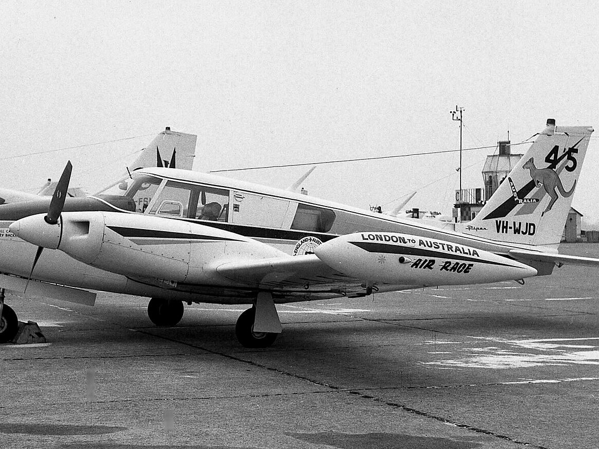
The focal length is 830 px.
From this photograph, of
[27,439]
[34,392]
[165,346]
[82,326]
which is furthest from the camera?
[82,326]

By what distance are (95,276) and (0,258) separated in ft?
4.21

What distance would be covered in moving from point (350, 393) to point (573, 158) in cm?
866

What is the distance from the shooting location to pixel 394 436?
640 cm

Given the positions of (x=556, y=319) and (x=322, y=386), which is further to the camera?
(x=556, y=319)

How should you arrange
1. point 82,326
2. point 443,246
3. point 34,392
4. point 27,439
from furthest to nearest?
1. point 82,326
2. point 443,246
3. point 34,392
4. point 27,439

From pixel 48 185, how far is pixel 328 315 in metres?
15.1

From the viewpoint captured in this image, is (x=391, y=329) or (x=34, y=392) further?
(x=391, y=329)

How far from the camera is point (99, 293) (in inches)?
810

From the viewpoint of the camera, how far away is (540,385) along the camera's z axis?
8.76m

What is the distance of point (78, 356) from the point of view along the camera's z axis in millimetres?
10147

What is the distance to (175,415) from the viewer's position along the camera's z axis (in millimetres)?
7021

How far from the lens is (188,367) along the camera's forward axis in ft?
31.3

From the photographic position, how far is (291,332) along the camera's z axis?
13.1 m

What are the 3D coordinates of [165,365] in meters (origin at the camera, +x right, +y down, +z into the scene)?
(-1.56, 1.64, 9.70)

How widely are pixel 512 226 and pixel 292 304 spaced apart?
16.7 feet

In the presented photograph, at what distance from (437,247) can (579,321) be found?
701cm

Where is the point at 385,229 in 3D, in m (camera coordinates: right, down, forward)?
(1.36, 0.08, 13.12)

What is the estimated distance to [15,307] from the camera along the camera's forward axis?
53.4ft

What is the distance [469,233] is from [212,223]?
16.5 feet

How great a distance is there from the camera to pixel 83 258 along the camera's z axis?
33.7 feet

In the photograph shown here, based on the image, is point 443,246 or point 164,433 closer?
point 164,433

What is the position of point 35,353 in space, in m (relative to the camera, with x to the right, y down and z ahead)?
(-3.28, 1.60, 10.31)
